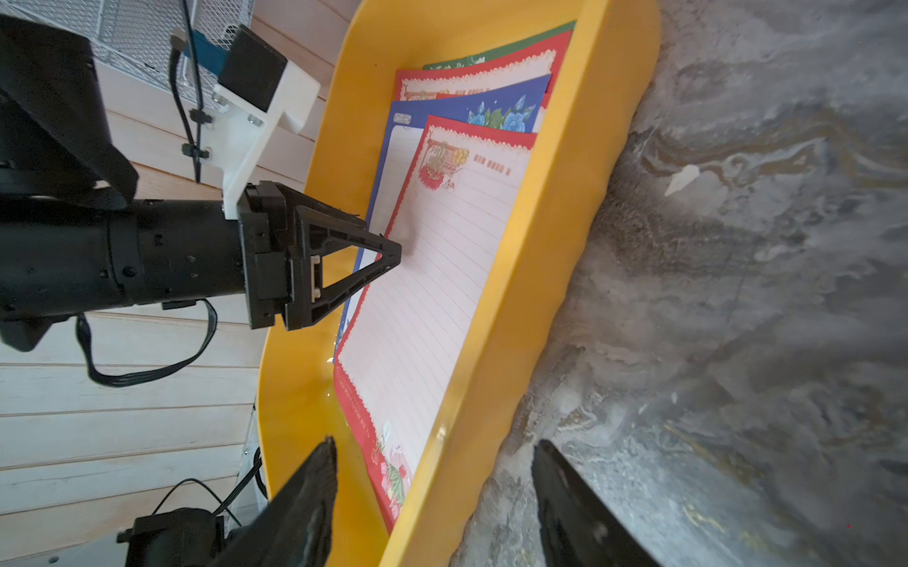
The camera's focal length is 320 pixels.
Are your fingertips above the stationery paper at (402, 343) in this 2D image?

No.

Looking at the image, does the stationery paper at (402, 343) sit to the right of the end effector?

No.

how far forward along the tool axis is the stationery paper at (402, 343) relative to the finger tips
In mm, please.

133

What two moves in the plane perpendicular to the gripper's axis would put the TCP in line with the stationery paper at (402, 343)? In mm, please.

left: 28 and down: 61

